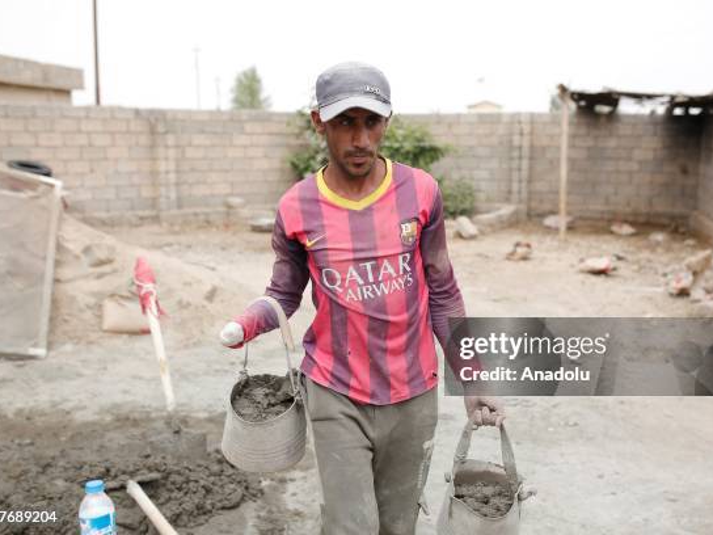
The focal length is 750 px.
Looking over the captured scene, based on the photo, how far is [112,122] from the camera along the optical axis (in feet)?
40.6

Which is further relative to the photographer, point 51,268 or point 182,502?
point 51,268

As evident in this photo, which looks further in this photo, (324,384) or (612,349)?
(612,349)

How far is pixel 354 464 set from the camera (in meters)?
2.05

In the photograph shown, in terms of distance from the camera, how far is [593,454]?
13.1 feet

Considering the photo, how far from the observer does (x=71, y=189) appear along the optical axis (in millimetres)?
12184

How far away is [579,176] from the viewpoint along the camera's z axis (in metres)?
13.4

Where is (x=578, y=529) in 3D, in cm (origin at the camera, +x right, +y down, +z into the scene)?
(95, 112, 321)

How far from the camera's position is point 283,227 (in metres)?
2.11

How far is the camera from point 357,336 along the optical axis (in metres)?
2.06

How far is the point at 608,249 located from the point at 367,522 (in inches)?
397

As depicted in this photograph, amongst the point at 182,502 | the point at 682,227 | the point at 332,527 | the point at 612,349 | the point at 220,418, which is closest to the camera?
the point at 332,527

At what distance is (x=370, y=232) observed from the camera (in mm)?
2043

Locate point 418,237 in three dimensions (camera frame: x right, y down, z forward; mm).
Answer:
(174, -83, 2108)

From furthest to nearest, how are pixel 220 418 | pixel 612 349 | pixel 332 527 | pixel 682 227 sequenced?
pixel 682 227, pixel 612 349, pixel 220 418, pixel 332 527

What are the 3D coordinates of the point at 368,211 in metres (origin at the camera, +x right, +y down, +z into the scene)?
(0.03, -0.15, 2.05)

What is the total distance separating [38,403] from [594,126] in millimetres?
10869

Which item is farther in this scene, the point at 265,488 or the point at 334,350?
the point at 265,488

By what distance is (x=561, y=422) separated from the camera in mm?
4444

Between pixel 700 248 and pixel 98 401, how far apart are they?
9289mm

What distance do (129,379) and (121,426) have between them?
0.95 meters

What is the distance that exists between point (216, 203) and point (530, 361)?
8772 mm

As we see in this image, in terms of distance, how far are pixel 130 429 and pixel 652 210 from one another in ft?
35.9
